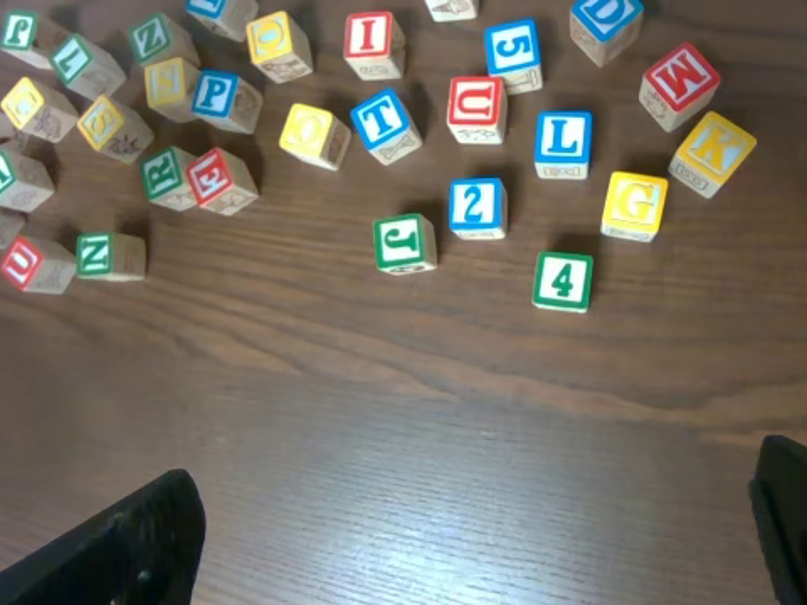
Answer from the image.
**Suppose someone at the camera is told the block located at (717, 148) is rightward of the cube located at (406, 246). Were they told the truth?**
Yes.

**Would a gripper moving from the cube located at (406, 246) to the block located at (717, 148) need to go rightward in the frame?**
Yes.

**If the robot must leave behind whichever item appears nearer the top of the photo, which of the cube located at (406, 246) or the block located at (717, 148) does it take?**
The cube.

